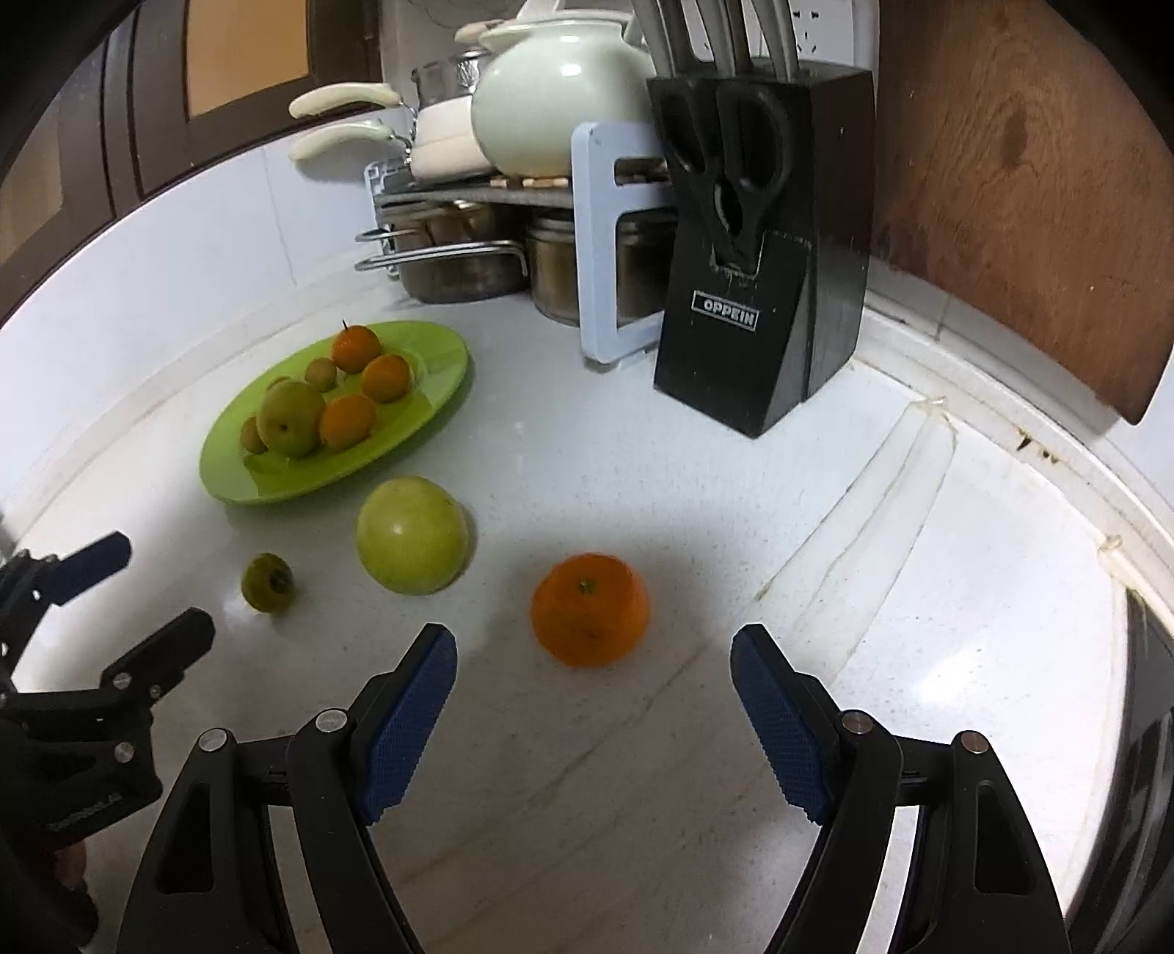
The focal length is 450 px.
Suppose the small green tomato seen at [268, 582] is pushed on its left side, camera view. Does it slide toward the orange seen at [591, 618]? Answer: yes
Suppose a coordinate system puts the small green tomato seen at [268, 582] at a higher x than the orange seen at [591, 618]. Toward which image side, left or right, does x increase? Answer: left
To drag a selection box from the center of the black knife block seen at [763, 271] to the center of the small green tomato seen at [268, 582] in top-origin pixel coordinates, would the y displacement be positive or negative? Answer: positive
